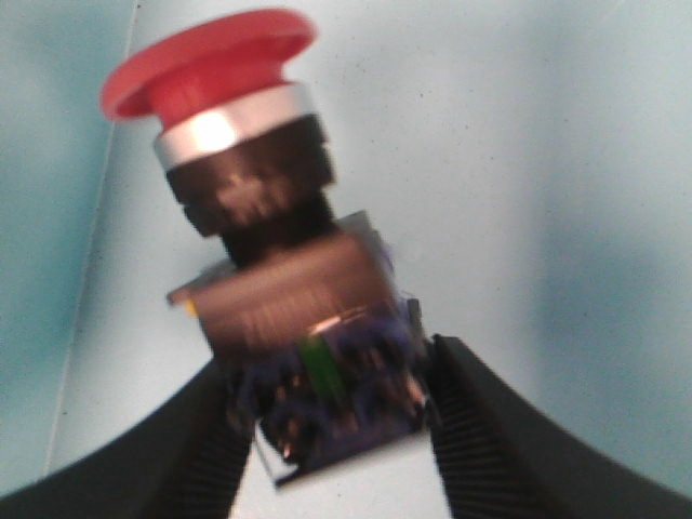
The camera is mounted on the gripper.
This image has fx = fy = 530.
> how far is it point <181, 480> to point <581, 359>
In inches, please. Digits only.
7.0
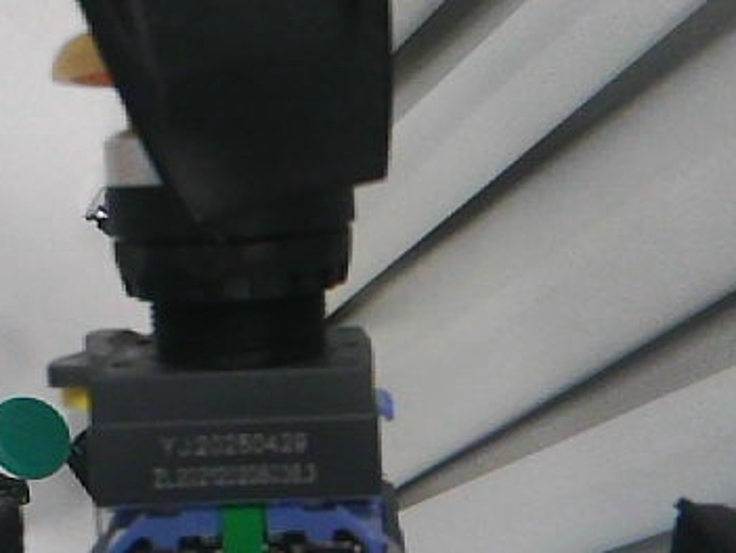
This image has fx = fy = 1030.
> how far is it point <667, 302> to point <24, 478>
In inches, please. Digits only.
12.1
